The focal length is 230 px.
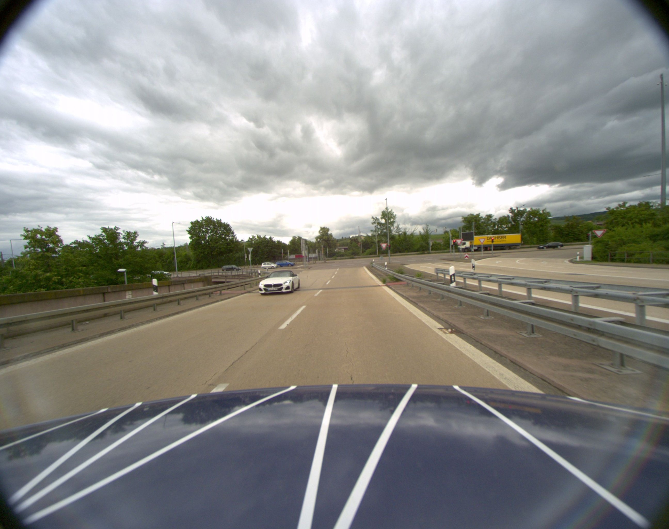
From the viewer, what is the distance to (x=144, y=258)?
32439 millimetres

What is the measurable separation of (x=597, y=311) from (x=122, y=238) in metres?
47.1

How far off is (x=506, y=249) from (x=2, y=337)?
232 feet

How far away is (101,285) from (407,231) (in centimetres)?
6510

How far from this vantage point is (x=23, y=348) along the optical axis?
17.1 ft

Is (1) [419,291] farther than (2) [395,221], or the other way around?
(2) [395,221]

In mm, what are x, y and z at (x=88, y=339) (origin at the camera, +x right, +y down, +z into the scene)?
(-6030, 1770, 5726)

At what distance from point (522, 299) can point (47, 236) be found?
39771 mm

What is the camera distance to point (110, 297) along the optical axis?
801 cm

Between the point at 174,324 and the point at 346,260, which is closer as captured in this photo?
the point at 174,324

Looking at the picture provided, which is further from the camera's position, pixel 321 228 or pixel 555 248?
pixel 321 228

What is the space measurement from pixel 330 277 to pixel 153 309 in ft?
60.7

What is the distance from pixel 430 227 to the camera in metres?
67.6

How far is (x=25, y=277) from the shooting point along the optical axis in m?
22.4

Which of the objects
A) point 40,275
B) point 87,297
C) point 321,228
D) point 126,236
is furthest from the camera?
point 321,228

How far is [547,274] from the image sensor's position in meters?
14.8

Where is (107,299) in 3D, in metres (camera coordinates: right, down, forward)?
(-7.66, 1.09, 7.87)

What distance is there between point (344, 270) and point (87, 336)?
28.0m

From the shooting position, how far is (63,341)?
223 inches

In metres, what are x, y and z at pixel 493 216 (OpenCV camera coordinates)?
(42.71, -13.73, 63.85)

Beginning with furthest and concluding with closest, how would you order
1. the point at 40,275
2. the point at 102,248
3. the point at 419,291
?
1. the point at 102,248
2. the point at 40,275
3. the point at 419,291

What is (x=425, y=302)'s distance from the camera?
826 centimetres

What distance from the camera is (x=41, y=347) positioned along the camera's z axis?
525 centimetres
